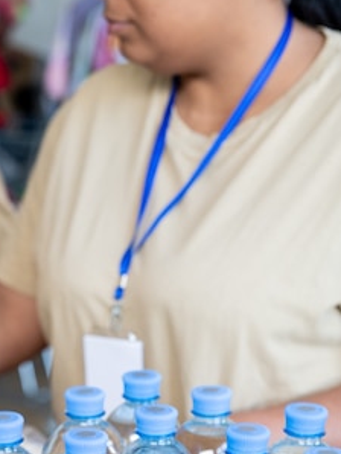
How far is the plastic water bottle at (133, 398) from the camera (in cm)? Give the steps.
Edges: (151, 369), (124, 444)
Actual size ≈ 6.0 cm
Size in the image = √((151 − 124)² + (444 − 369)²) = 80 px
Focal length ≈ 2140 px
Distance from the camera = focal length × actual size / size in the image = 2140 × 6.0 / 80 = 160.5 cm
